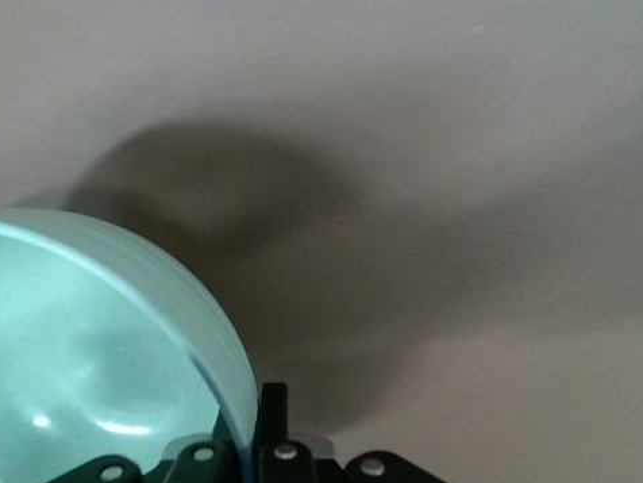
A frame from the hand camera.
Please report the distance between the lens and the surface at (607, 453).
Somewhere near 20.0 cm.
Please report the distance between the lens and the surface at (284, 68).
Somewhere near 15.8 cm.
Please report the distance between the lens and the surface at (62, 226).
Somewhere near 13.0 cm.
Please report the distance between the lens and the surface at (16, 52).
Somewhere near 16.7 cm.
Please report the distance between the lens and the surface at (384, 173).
Somewhere near 16.8 cm.
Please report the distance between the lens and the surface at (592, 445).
Somewhere near 19.9 cm.
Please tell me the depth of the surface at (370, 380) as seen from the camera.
About 20.1 cm.
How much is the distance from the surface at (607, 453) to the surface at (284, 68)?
It comes to 18.0 cm.
